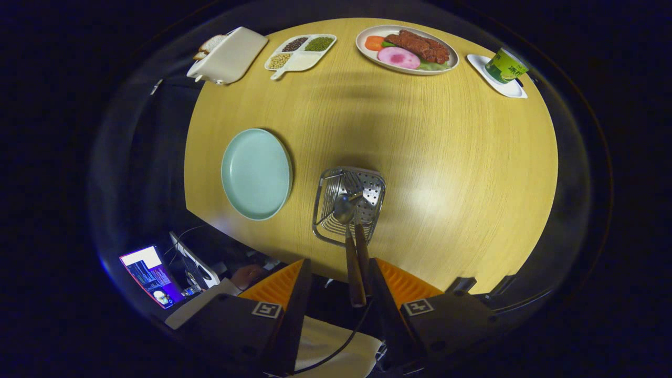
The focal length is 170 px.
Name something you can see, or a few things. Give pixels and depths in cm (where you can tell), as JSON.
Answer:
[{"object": "wire cutlery holder", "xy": [373, 205]}, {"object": "pale green plate", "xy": [256, 173], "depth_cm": 32.5}]

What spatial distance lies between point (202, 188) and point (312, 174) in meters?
0.40

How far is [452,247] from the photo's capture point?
0.24m

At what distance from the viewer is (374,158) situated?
0.846ft

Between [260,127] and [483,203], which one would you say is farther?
[260,127]

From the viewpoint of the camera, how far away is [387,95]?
23.1 cm

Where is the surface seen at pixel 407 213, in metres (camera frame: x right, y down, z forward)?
(0.107, 0.032, 0.257)

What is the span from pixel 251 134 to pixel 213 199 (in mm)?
261

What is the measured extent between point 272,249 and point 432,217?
0.34 metres

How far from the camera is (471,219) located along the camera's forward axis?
0.23m

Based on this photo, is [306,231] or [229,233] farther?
[229,233]

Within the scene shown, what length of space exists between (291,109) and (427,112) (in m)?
0.24

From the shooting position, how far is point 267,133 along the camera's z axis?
28.0 centimetres

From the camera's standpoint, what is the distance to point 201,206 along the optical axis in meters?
0.43

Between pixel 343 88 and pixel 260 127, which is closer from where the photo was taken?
pixel 343 88

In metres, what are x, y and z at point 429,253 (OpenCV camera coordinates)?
(0.156, 0.114, 0.256)

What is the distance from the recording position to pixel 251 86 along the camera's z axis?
298mm

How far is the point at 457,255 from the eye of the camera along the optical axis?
0.791ft
